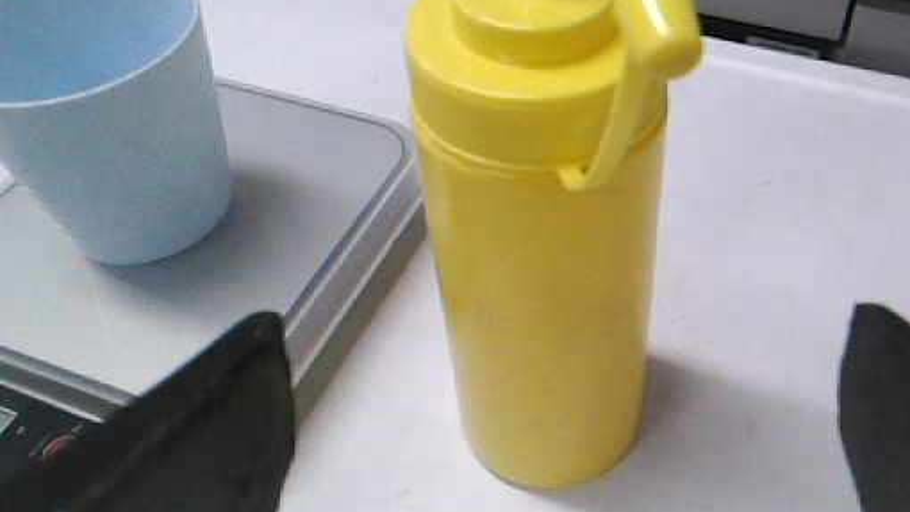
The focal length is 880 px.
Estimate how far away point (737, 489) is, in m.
0.284
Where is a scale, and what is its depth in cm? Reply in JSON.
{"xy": [323, 225], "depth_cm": 32.3}
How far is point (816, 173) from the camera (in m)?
0.396
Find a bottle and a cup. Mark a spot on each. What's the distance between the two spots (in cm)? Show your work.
Bottle: at (545, 49), depth ~ 18.2 cm
Cup: at (113, 138), depth ~ 26.2 cm
Offset across the image ~ 13.1 cm
Depth offset = 26.2 - 18.2 = 8.0 cm
Straight-line distance = sqrt(offset across the image**2 + depth offset**2) = sqrt(13.1**2 + 8.0**2) = 15.3 cm
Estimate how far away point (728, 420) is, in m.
0.303
